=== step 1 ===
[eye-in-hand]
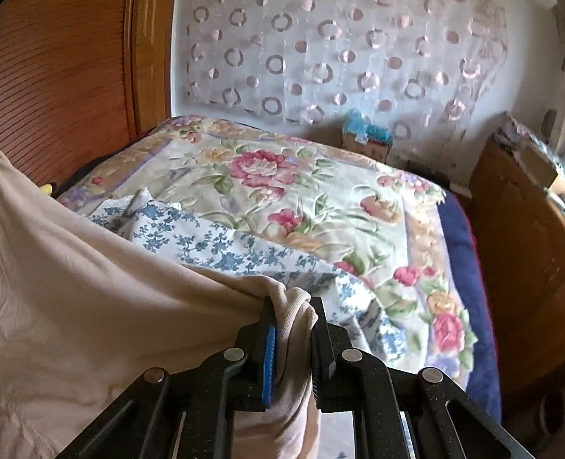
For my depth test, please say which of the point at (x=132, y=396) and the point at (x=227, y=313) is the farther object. The point at (x=227, y=313) is deeper.
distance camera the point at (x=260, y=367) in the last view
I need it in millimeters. About 72 mm.
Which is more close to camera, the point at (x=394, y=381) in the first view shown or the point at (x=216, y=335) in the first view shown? It looks like the point at (x=394, y=381) in the first view shown is nearer.
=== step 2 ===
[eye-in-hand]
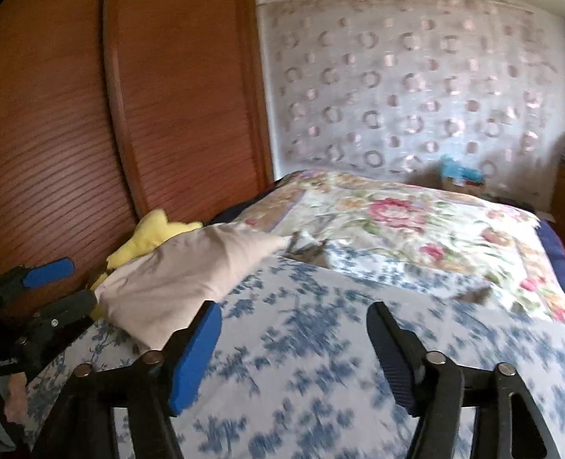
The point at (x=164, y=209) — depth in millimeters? I'd say 942 mm.
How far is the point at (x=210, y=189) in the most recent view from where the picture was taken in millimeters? Roughly 1140 mm from the viewpoint.
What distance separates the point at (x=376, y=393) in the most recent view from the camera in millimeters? Approximately 254 mm.
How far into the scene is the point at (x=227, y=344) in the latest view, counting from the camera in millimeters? Estimated at 345 mm.
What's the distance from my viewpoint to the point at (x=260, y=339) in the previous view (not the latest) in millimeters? 83 mm from the camera.
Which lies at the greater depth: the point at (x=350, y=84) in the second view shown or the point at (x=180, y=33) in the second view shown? That's the point at (x=350, y=84) in the second view shown.
